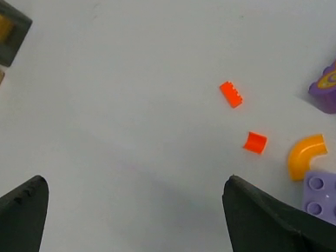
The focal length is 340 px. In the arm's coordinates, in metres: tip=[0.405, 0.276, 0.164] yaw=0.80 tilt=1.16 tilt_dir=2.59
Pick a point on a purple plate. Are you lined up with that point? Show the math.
Purple plate: pixel (331, 196)
Spot straight below the gripper: (227, 204)
Error right in the image ≈ 0.079 m
Error up in the image ≈ -0.001 m
Image right, in the arm's axes = (cos(yaw), sin(yaw)) = (cos(0.80), sin(0.80)) = (0.697, 0.717)
Image up, in the arm's axes = (-sin(yaw), cos(yaw)) = (-0.717, 0.697)
Move = error right × image right + error up × image up = 0.079 × (0.697, 0.717) + (-0.001) × (-0.717, 0.697) = (0.056, 0.056) m
Goal = tip + move = (0.405, 0.276) + (0.056, 0.056) = (0.461, 0.332) m
Length of the move = √(0.056² + 0.056²) = 0.079 m
Lined up (within 0.02 m)? 0.079 ≥ 0.02, so no
